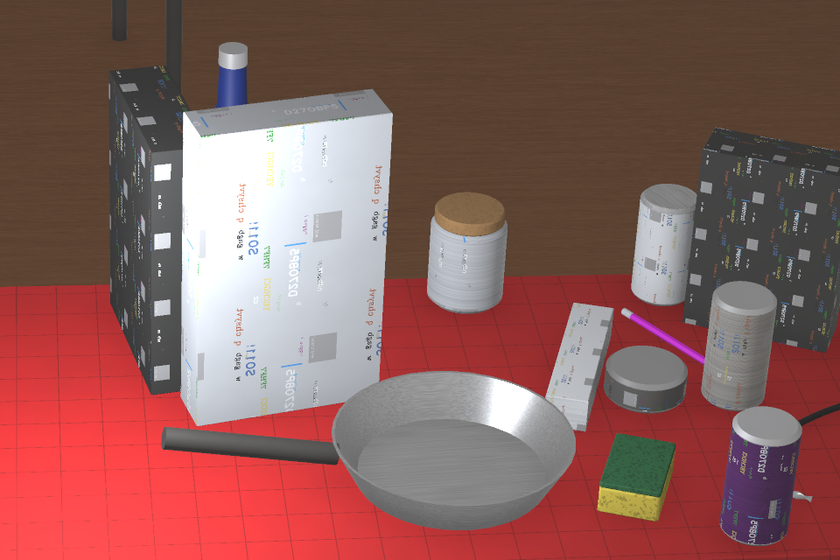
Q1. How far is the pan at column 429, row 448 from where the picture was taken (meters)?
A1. 2.71 m

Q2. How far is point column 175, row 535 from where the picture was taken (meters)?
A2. 2.57 m

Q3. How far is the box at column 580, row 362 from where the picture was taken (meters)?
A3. 2.81 m

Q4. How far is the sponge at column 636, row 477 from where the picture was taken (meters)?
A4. 2.63 m

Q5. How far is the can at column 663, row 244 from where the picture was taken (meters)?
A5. 2.94 m

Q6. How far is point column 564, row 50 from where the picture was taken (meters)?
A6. 5.07 m

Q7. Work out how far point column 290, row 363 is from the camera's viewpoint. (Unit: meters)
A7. 2.73 m

